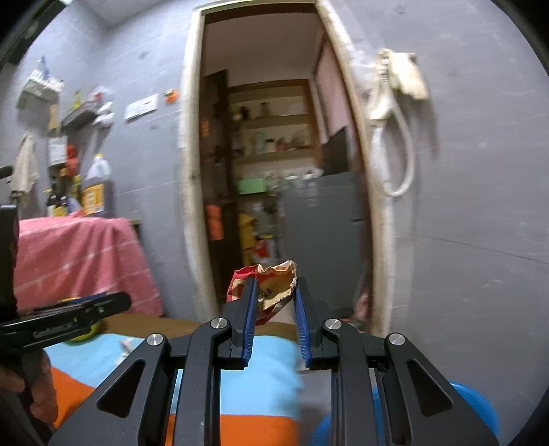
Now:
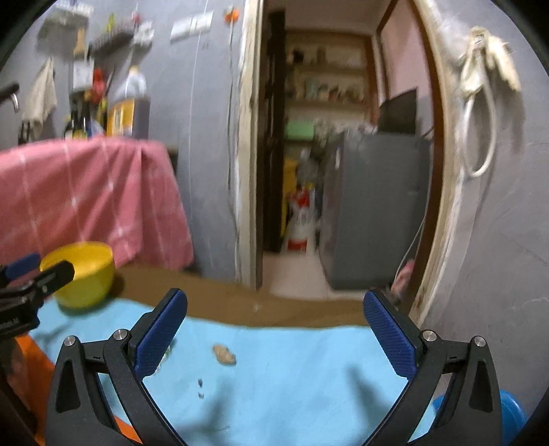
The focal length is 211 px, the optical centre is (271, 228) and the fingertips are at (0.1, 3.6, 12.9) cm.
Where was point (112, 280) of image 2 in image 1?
[99, 324]
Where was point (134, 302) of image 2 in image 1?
[115, 334]
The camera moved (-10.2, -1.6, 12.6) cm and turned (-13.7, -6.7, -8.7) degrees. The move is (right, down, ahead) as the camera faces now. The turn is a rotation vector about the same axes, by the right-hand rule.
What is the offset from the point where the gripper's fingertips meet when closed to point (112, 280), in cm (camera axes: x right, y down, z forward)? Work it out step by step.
Same point in image 1: (99, 324)
Lens distortion: too large to triangulate
Estimated depth ≈ 24.1 cm
Right of the camera ≈ -23.7 cm
Down from the camera ≈ 7.7 cm
Offset = (right, down, depth) − fingertips = (-23.7, 7.7, 24.1) − (0.1, 3.6, 12.9) = (-23.8, 4.1, 11.2) cm
Would closing now pinch that exact spot? no
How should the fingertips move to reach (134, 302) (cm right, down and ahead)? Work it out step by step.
Same point in image 1: (115, 334)
Lens distortion: too large to triangulate
Estimated depth ≈ 23.4 cm
Right of the camera ≈ -19.0 cm
Down from the camera ≈ 10.2 cm
Offset = (right, down, depth) − fingertips = (-19.0, 10.2, 23.4) − (0.1, 3.6, 12.9) = (-19.1, 6.6, 10.5) cm
Would closing now pinch that exact spot? no
